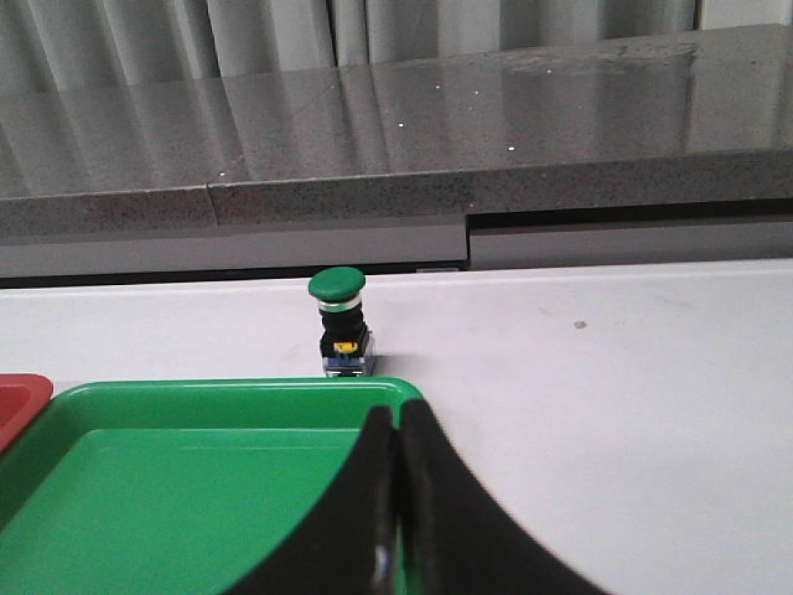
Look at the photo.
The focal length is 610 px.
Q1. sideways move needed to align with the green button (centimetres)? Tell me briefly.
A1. Around 4 cm to the left.

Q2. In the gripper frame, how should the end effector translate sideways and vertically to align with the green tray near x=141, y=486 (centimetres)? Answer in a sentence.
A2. The gripper should go 15 cm to the left and 17 cm down.

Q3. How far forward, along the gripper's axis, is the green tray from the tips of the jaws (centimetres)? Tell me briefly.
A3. 20 cm from the fingertips.

